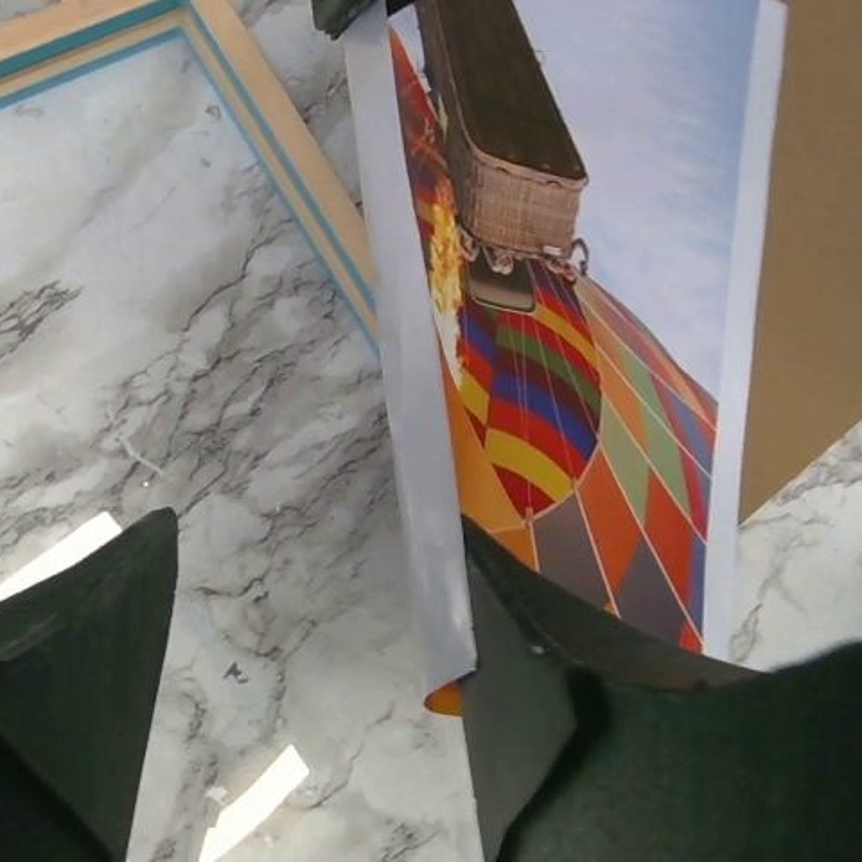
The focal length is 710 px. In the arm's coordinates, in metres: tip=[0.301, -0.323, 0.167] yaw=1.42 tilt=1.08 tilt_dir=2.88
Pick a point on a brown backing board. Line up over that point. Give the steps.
Brown backing board: pixel (830, 354)
Where the gripper would land: (250, 552)
Error right in the image ~ 0.299 m
Error up in the image ~ 0.102 m
Image right, in the arm's axes = (cos(yaw), sin(yaw)) = (cos(1.42), sin(1.42)) = (0.150, 0.989)
Image up, in the arm's axes = (-sin(yaw), cos(yaw)) = (-0.989, 0.150)
Move = error right * image right + error up * image up = 0.299 * (0.150, 0.989) + 0.102 * (-0.989, 0.150) = (-0.056, 0.311) m
Goal = tip + move = (0.301, -0.323) + (-0.056, 0.311) = (0.245, -0.012) m
Distance to move = sqrt((-0.056)**2 + 0.311**2) = 0.316 m
Lined up before the move (within 0.02 m)? 0.316 >= 0.02, so no
